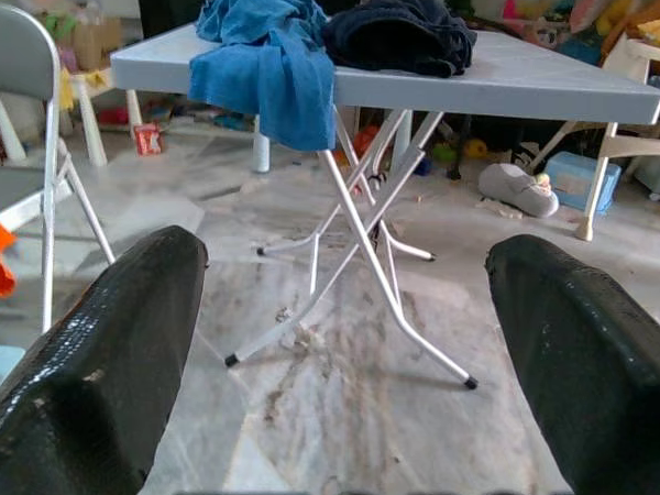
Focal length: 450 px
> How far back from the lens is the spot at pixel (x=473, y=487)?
Looks like 0.887m.
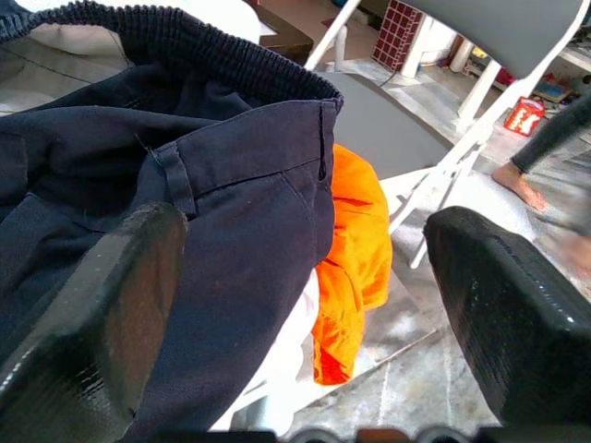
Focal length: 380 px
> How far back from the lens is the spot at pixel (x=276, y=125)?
Looks like 0.195m.
